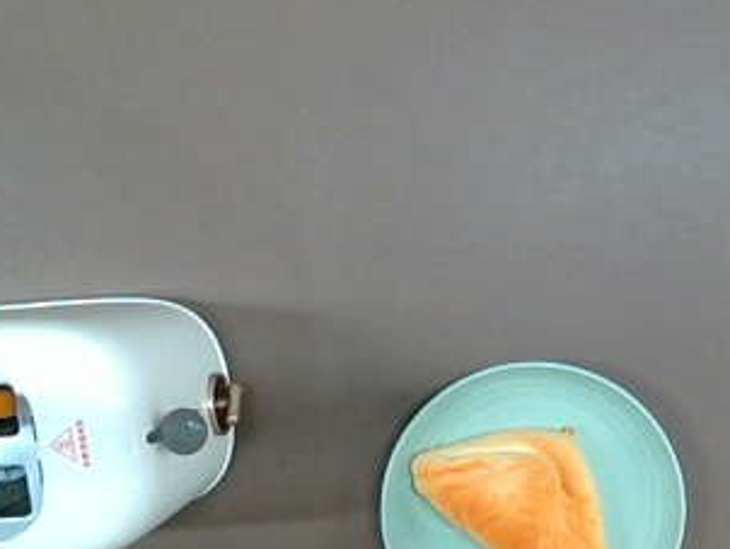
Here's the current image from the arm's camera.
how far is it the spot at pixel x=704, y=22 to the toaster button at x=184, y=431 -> Approximately 40.4 cm
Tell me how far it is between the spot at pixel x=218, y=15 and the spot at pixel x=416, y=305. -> Approximately 22.2 cm
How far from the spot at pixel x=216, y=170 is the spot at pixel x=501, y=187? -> Approximately 18.5 cm
